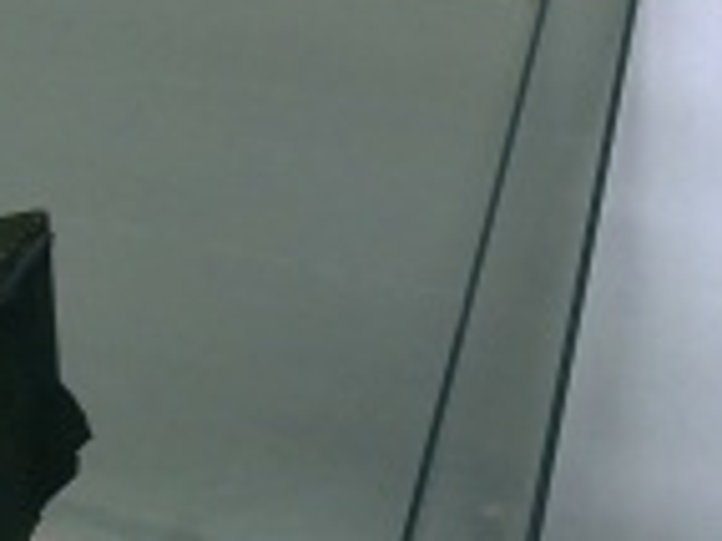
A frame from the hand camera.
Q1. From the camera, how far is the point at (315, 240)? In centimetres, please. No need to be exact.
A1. 16 centimetres

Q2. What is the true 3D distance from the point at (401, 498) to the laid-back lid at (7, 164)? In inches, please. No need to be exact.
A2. 3 inches

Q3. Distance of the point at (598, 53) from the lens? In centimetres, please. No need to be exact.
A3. 16 centimetres

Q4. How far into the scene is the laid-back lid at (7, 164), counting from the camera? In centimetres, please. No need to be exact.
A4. 17 centimetres

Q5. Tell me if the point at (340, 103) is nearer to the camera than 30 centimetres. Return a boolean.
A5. true

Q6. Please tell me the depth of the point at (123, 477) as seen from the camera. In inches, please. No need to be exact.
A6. 6 inches

